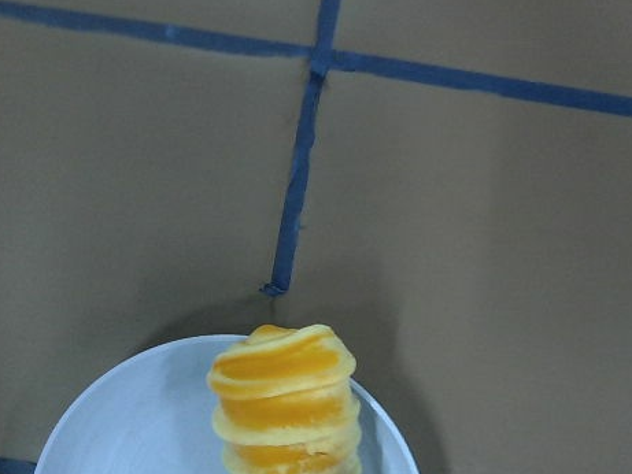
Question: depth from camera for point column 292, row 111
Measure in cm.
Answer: 33.0 centimetres

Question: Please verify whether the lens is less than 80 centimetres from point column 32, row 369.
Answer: Yes

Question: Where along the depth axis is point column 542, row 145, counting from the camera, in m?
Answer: 0.319 metres

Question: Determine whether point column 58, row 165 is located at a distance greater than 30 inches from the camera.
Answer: No

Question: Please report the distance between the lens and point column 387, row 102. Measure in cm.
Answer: 32.6 centimetres

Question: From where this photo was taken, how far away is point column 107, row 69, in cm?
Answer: 33.8 centimetres

